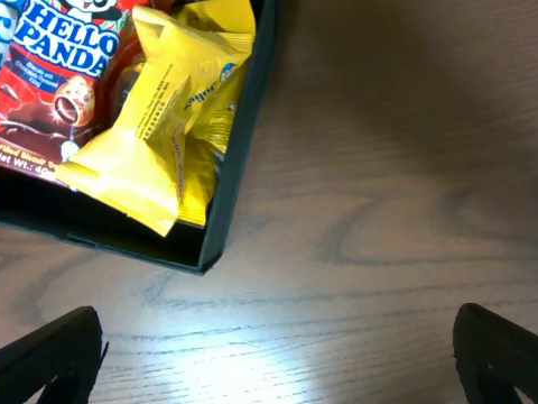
How far are the tips of the gripper jaws from the yellow plastic sweet packet at (126, 168) in cm?
=> 12.6 centimetres
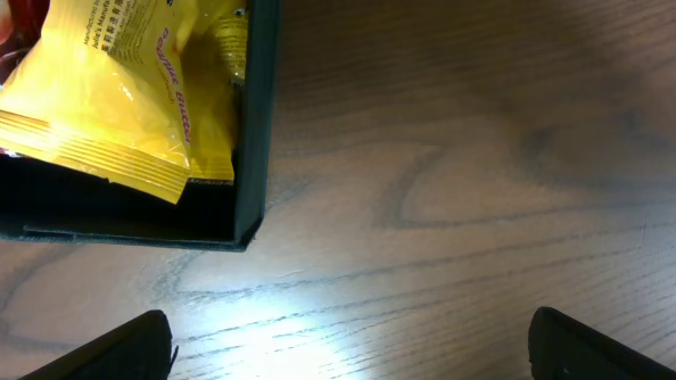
How far are the tips of the gripper jaws from the yellow packet at (88, 109) in cm?
=> 10.5 centimetres
